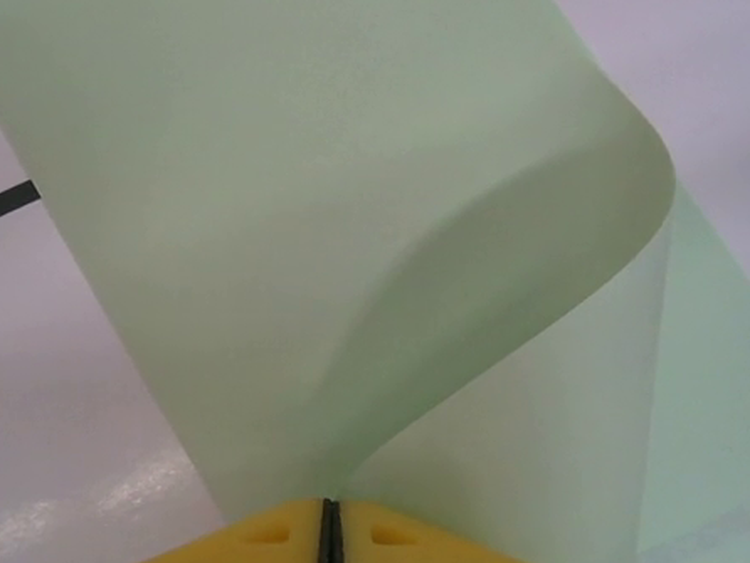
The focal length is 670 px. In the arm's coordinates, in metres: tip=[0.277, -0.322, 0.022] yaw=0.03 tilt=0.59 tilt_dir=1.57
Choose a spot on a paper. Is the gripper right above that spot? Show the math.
Paper: pixel (332, 158)
Where the gripper would land: (330, 510)
Gap right in the picture ≈ 0.001 m
Gap up in the picture ≈ 0.059 m
Picture right, in the arm's axes = (cos(yaw), sin(yaw)) = (cos(0.03), sin(0.03)) = (1.000, 0.030)
Picture up, in the arm's axes = (-sin(yaw), cos(yaw)) = (-0.030, 1.000)
Move = gap right · picture right + gap up · picture up = 0.001 · (1.000, 0.030) + 0.059 · (-0.030, 1.000) = (-0.001, 0.059) m
Goal = tip + move = (0.277, -0.322) + (-0.001, 0.059) = (0.276, -0.263) m
Distance to move = √((-0.001)² + 0.059²) = 0.059 m
Lined up (within 0.02 m)? 0.059 ≥ 0.02, so no
